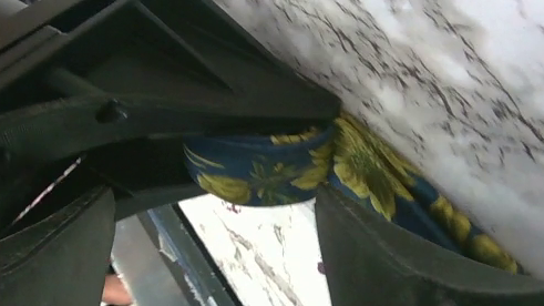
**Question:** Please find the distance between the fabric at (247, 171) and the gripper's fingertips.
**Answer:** ~0.014 meters

